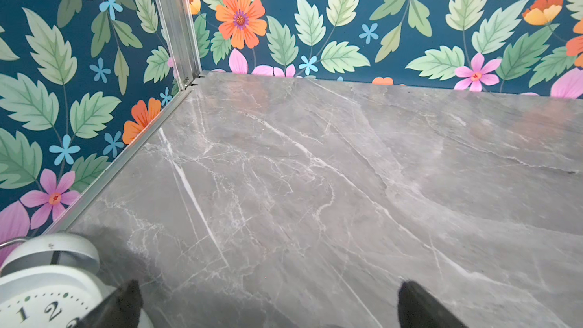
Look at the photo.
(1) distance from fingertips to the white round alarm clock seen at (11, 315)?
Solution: Approximately 139 millimeters.
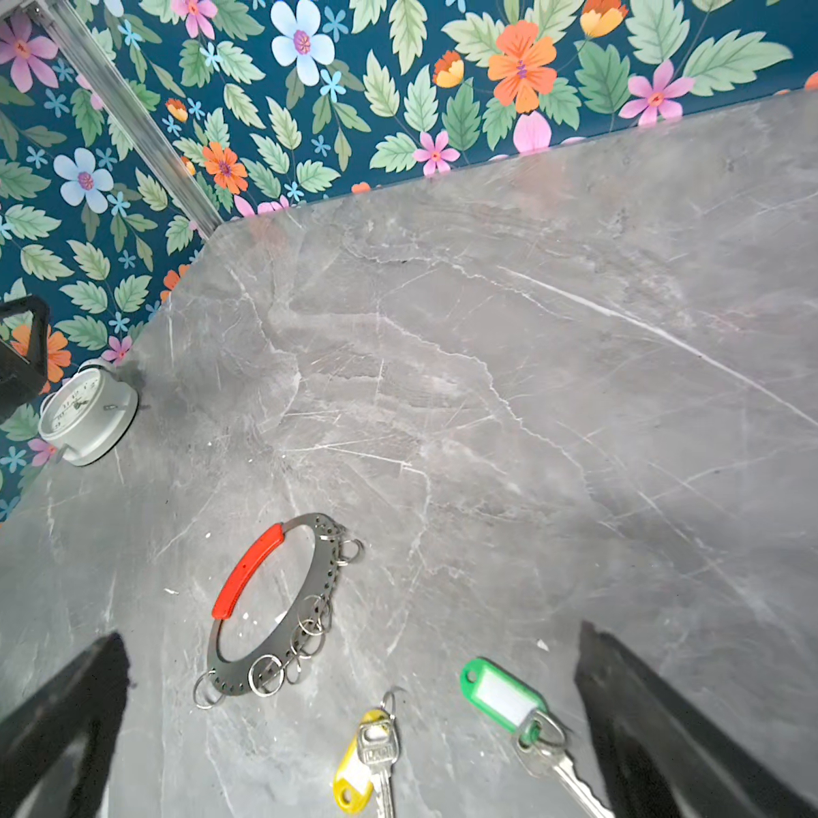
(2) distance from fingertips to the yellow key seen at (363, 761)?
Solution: Approximately 220 millimeters.
